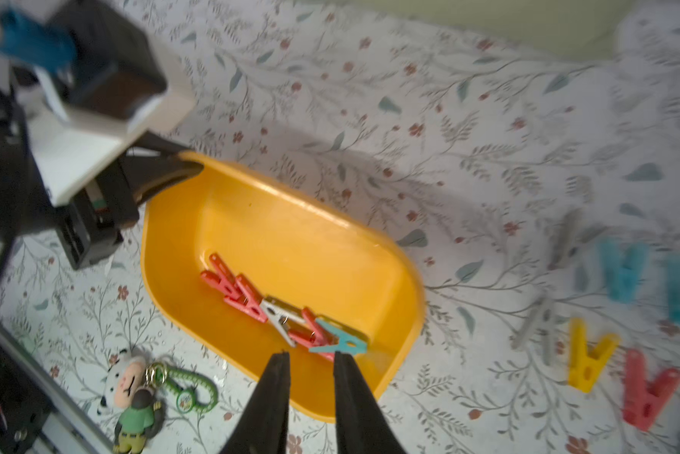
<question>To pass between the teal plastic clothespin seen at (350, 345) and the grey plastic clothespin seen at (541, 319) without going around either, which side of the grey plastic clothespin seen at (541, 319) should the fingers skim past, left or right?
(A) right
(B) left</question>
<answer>(B)</answer>
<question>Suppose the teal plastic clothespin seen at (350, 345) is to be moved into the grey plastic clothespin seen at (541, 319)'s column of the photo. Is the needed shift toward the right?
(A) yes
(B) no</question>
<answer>(A)</answer>
